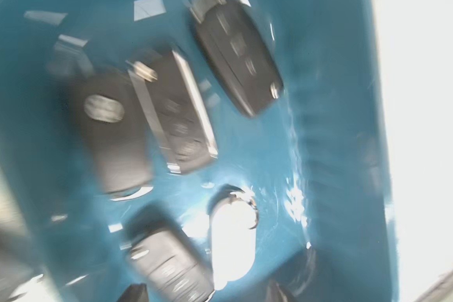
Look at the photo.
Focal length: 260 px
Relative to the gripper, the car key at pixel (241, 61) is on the right.
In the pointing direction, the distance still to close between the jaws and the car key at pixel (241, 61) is 9.3 centimeters.
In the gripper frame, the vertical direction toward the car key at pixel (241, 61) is up.
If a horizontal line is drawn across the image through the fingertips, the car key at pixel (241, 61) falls above it.
